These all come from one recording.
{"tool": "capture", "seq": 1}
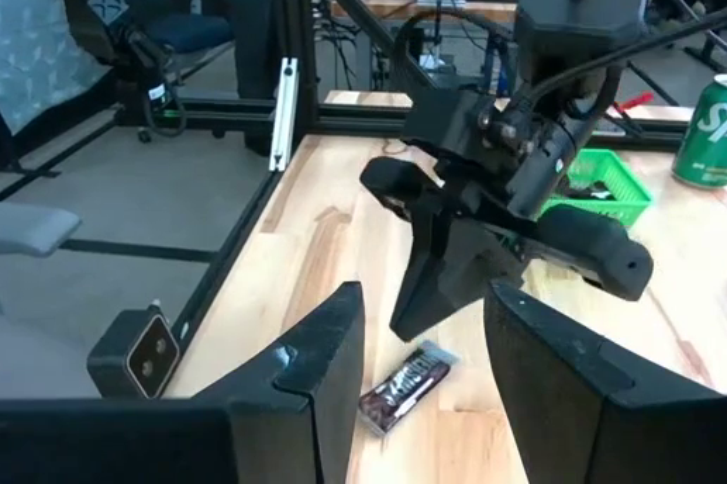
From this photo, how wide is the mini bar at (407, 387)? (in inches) I'd estimate 1.0 in.
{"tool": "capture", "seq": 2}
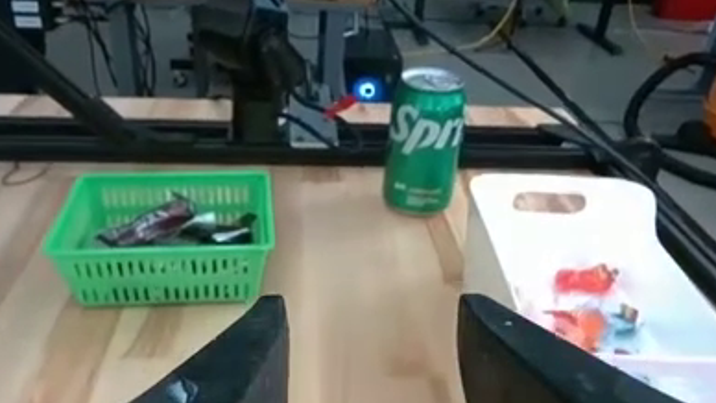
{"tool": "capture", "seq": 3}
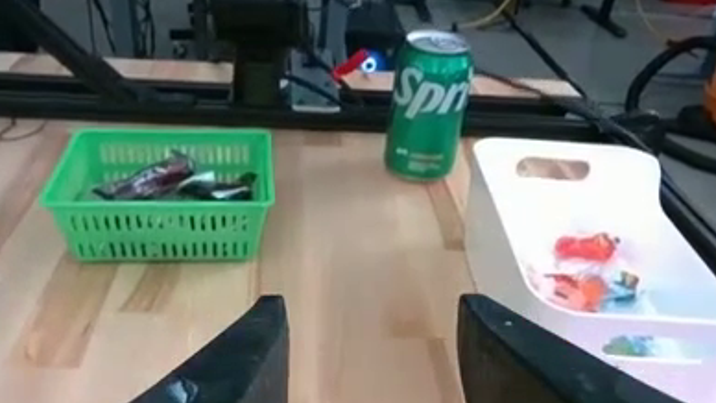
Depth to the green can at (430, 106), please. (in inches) 19.7 in or so.
